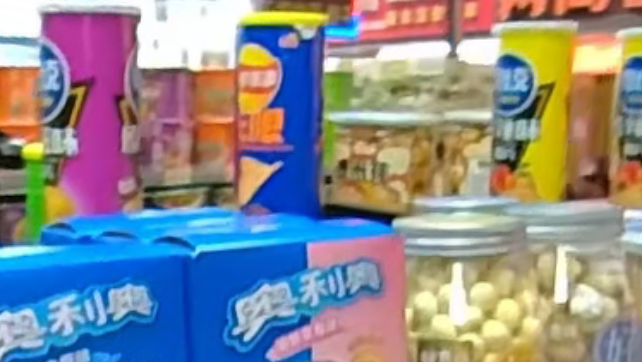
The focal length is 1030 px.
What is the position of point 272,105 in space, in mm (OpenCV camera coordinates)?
(-37, -56, 777)

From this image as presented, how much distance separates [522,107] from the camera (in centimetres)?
89.3

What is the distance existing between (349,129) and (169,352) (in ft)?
2.054

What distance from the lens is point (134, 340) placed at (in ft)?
1.197

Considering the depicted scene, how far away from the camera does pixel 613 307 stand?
19.92 inches

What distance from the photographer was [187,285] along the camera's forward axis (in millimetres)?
374

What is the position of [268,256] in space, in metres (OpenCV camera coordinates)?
(-0.020, 0.028, 0.386)

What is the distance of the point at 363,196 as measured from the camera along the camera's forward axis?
0.964m

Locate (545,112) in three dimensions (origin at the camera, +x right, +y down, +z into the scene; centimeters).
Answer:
(18.9, -5.7, 88.8)

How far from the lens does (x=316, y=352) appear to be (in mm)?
399

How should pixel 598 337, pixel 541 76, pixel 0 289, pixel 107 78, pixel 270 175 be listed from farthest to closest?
pixel 541 76, pixel 270 175, pixel 107 78, pixel 598 337, pixel 0 289

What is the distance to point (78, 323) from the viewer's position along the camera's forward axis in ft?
1.151

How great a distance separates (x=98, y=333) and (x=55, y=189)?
33.6cm

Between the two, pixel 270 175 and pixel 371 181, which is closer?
pixel 270 175

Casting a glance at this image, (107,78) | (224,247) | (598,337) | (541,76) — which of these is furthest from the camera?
(541,76)

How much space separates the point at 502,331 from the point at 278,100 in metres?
0.369

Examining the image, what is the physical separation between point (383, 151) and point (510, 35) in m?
0.152

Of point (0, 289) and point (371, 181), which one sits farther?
point (371, 181)

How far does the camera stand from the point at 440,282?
46.1cm

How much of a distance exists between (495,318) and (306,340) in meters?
0.100

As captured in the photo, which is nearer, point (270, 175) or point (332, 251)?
point (332, 251)

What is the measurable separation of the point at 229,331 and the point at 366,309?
0.061 m

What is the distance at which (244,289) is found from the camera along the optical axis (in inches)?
15.02
